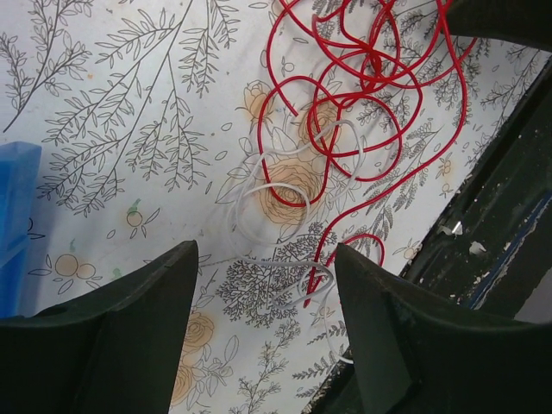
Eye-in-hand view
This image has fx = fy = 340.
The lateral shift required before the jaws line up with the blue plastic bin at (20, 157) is 3.3 inches left.
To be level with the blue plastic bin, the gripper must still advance 0.2 inches.
